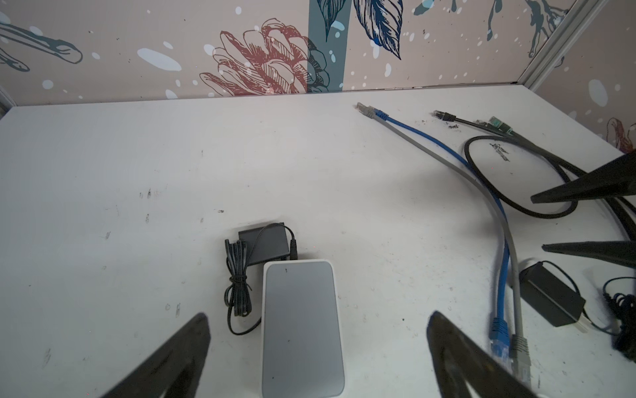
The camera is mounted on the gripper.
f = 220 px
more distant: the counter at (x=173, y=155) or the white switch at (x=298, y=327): counter
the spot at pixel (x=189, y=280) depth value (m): 0.233
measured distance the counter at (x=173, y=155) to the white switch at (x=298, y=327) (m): 0.295
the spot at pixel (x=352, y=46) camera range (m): 0.482
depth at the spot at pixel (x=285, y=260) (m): 0.236
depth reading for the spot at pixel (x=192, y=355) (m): 0.082
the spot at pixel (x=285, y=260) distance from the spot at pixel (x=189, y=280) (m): 0.101
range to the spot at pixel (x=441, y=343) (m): 0.084
